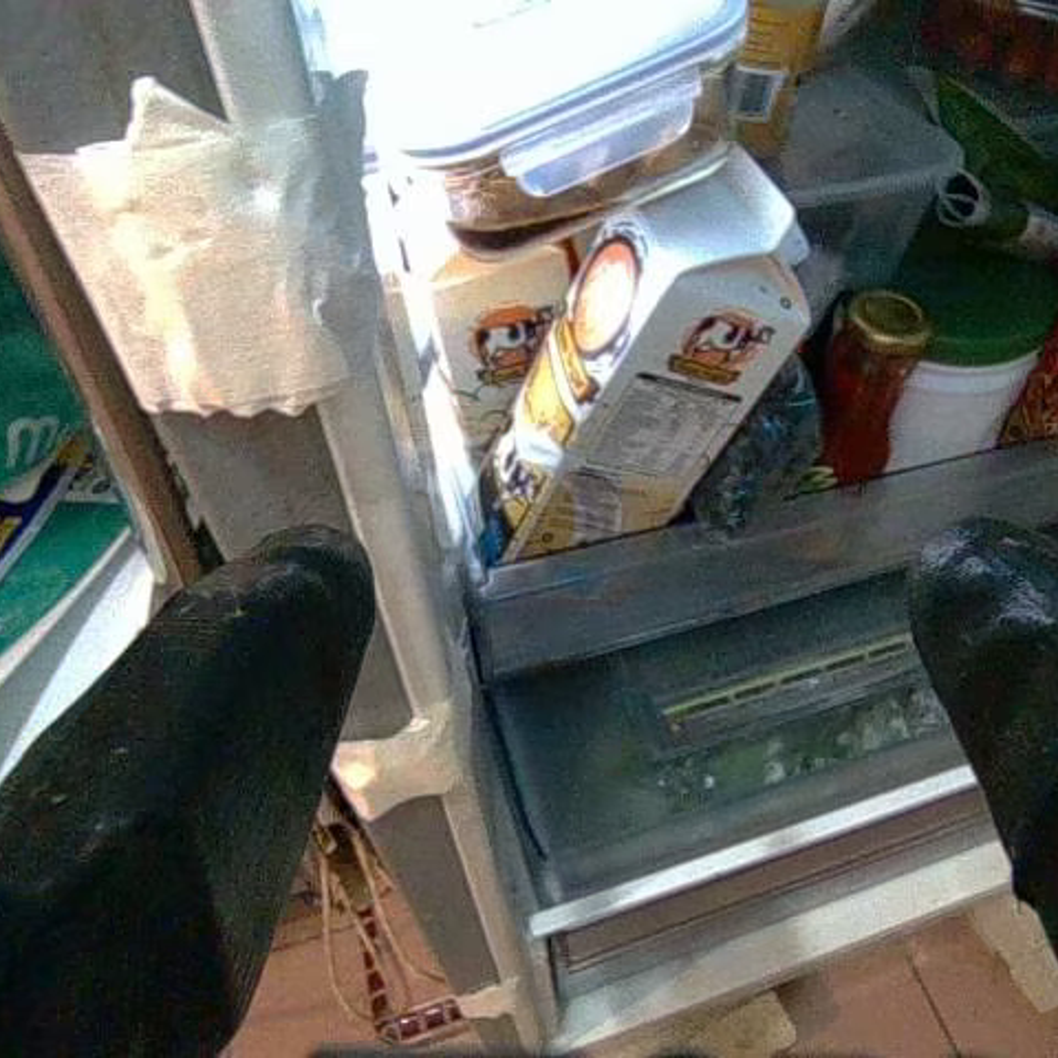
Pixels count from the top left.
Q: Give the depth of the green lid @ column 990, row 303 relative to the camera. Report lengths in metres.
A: 0.426 m.
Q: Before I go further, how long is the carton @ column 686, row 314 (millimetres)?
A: 195 mm.
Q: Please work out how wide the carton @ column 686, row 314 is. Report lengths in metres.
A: 0.087 m.
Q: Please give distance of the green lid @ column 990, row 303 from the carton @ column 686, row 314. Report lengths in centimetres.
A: 18.3 cm.
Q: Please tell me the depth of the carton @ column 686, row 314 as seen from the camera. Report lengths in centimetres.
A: 33.1 cm.
